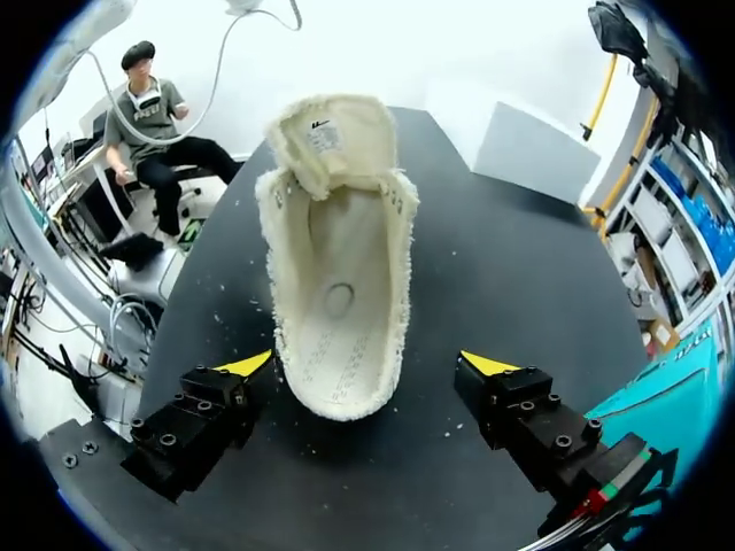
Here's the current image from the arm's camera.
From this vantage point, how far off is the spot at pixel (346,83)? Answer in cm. around 115.5 centimeters
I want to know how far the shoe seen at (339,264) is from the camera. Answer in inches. around 8.1 inches
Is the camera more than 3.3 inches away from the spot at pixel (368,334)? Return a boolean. true
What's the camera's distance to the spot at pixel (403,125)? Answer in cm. around 47.1 centimeters
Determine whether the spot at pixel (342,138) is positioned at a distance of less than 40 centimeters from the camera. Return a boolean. true
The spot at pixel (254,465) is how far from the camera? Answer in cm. around 11.3 centimeters
